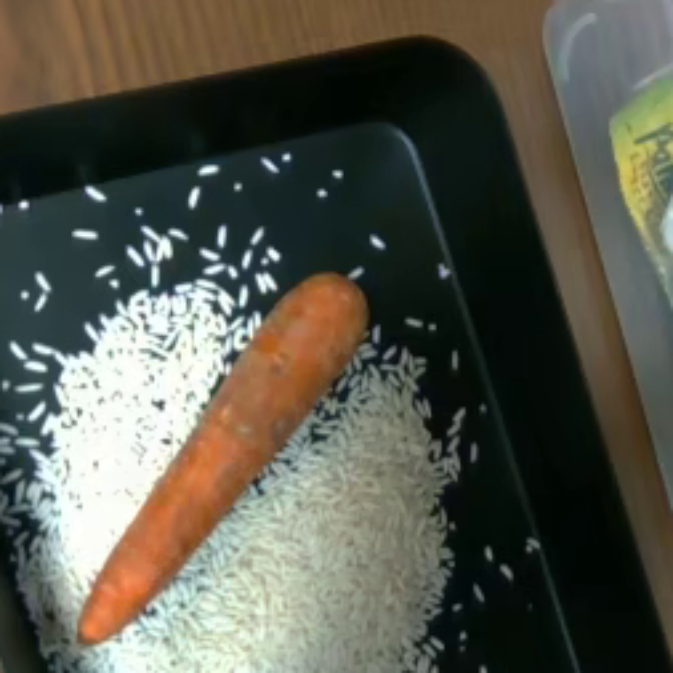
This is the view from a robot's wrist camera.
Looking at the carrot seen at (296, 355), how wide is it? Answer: 0.9 in or so.
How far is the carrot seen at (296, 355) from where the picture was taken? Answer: Roughly 9.9 in.
